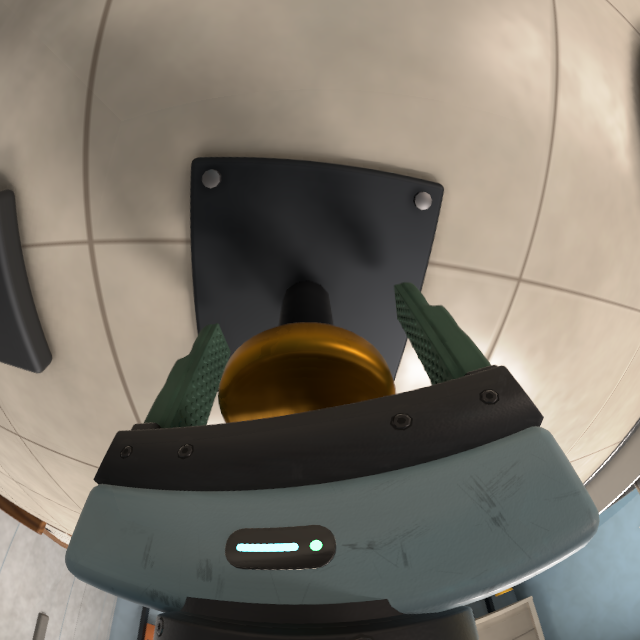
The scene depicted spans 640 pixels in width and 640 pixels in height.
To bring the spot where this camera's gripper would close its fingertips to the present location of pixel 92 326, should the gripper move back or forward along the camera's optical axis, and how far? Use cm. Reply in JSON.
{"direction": "forward", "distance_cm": 2.8}

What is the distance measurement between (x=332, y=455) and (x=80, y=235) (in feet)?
0.681

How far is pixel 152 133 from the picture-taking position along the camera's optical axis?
124 mm

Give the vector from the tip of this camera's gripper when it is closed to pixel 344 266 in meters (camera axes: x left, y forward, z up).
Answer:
(-0.020, 0.009, 0.030)

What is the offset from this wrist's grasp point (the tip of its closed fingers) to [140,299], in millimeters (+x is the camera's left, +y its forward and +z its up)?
(115, 21, 14)

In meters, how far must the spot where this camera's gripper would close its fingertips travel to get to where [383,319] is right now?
0.053

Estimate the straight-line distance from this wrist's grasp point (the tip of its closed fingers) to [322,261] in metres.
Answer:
0.034

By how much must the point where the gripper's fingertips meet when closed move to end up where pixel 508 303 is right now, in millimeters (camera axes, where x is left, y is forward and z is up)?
(-146, 34, 12)

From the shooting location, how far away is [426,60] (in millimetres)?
110

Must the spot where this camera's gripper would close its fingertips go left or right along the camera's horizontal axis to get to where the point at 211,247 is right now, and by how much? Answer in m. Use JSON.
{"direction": "left", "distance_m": 0.054}

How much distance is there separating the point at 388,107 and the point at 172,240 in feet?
0.474

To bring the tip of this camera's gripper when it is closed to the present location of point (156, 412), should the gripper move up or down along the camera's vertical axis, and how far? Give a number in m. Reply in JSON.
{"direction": "down", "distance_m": 0.034}

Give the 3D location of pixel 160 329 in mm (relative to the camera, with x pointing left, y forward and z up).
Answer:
(112, 185, -7)

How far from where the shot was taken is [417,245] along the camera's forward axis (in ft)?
0.515

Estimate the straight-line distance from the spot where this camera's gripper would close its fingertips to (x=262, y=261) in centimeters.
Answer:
4.1

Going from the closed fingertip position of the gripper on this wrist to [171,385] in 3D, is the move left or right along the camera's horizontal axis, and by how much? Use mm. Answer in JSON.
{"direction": "left", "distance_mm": 54}

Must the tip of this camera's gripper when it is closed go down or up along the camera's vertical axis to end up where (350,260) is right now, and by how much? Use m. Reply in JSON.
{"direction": "up", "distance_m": 0.033}

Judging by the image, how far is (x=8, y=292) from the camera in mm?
133

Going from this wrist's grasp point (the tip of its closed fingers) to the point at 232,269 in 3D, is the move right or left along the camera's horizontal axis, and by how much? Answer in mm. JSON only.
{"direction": "left", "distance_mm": 43}

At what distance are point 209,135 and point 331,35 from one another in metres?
0.087
